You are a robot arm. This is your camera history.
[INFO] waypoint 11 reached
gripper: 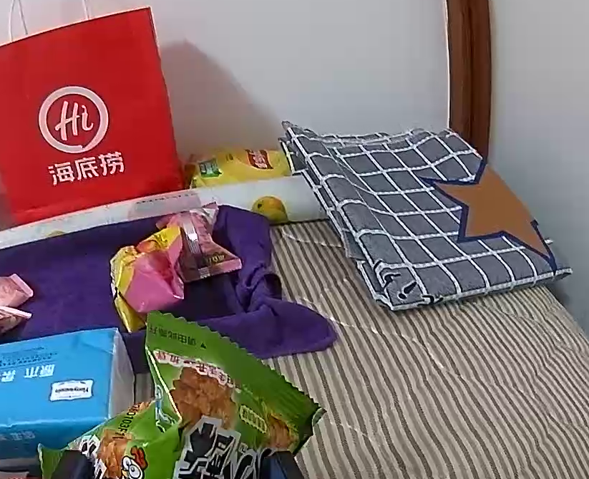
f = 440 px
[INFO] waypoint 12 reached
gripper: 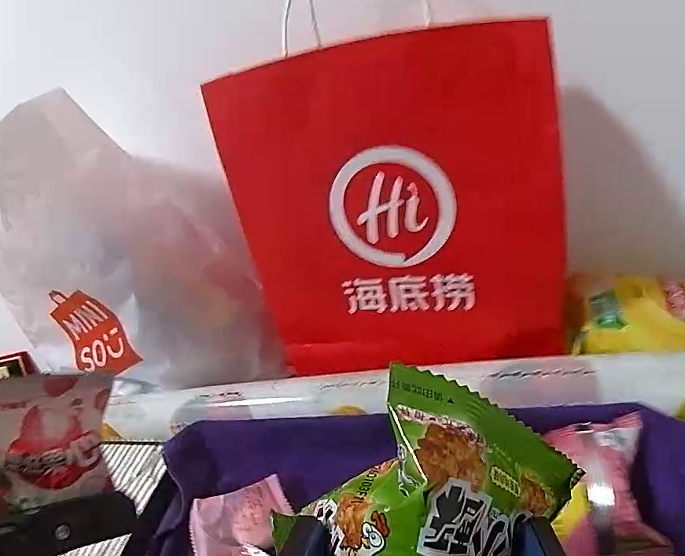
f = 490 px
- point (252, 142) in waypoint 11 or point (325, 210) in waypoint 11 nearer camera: Point (325, 210) in waypoint 11
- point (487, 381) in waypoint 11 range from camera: 31.7 cm
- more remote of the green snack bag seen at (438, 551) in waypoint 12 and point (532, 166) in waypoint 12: Point (532, 166) in waypoint 12
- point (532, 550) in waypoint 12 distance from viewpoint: 8.8 cm
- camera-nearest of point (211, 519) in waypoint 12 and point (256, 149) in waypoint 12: Point (211, 519) in waypoint 12
